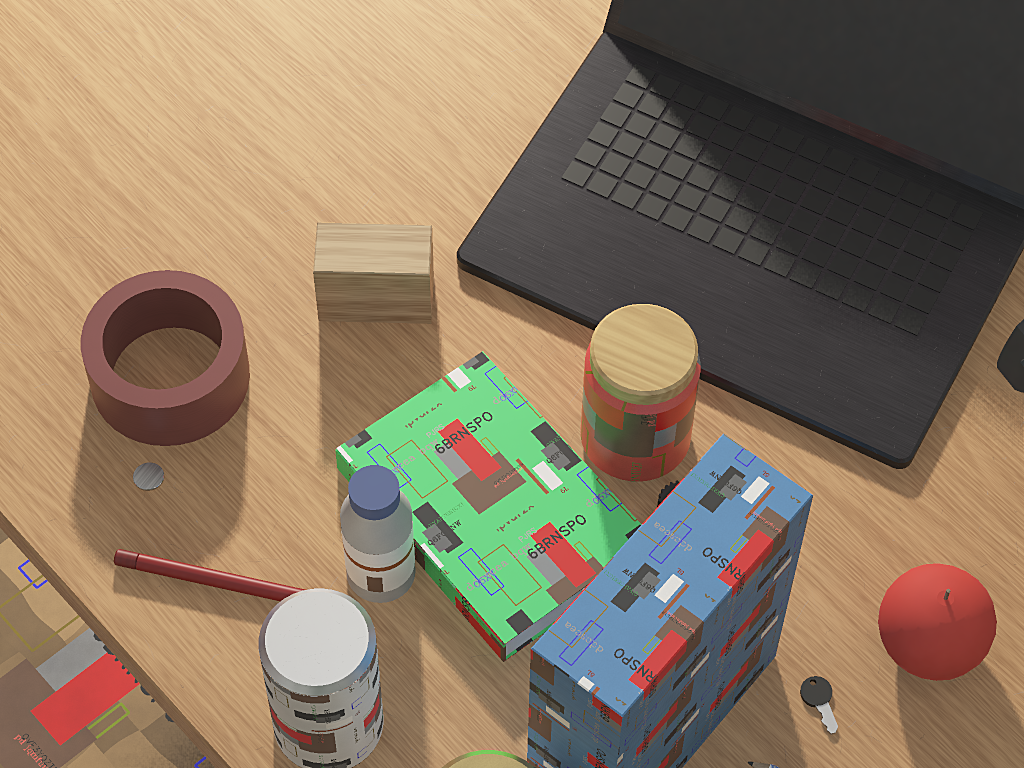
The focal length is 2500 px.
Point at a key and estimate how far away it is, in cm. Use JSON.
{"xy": [820, 700], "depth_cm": 151.0}
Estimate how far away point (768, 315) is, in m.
1.641
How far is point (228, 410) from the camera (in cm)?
160.1
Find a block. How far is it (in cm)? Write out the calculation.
Position in the image: (374, 272)
Opposite edges: (313, 271), (433, 274)
Span in pixels = √((433 - 313)² + (274 - 271)²) = 120 px
Physical span ≈ 7.7 cm
Distance = focal length · physical span / span in pixels = 2500 · 7.7 / 120 = 160.4 cm
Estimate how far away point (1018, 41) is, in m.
1.638
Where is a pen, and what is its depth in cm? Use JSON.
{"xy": [203, 575], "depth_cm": 154.2}
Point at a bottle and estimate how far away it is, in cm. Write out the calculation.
Position in the image: (377, 535)
Opposite edges: (342, 537), (412, 530)
Span in pixels = √((412 - 342)² + (537 - 530)²) = 70 px
Physical span ≈ 4.2 cm
Distance = focal length · physical span / span in pixels = 2500 · 4.2 / 70 = 150.0 cm
